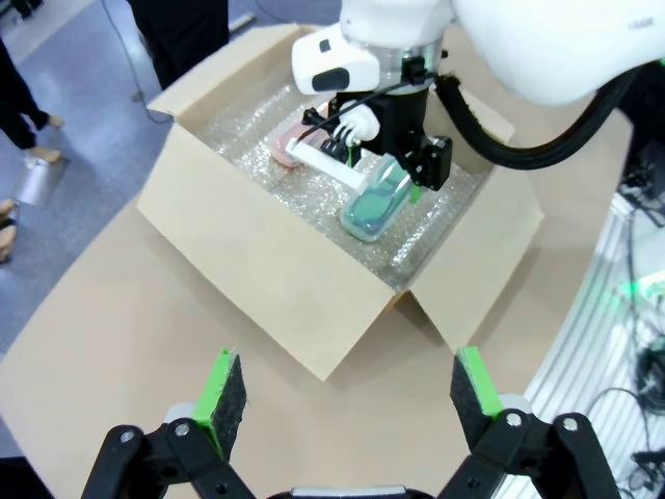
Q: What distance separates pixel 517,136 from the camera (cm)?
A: It's 56.5 cm away.
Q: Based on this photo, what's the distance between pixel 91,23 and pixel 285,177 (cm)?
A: Somewhere around 273.5 cm.
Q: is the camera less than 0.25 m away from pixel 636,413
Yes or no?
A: No
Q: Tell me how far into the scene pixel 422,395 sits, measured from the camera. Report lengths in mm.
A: Maybe 424 mm.
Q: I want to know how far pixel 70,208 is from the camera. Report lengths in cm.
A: It's 144.4 cm away.
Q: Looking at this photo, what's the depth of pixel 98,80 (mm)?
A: The depth is 1742 mm.
